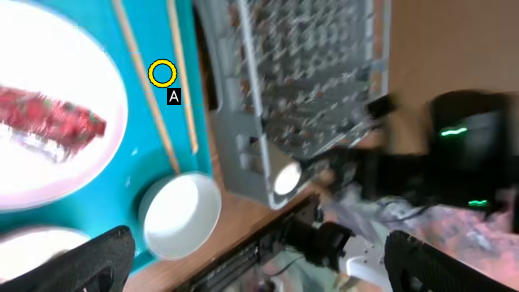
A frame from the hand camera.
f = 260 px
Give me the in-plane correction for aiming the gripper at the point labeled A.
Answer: Left: 13.0 centimetres, up: 0.6 centimetres
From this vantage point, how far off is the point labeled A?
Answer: Around 35.0 centimetres
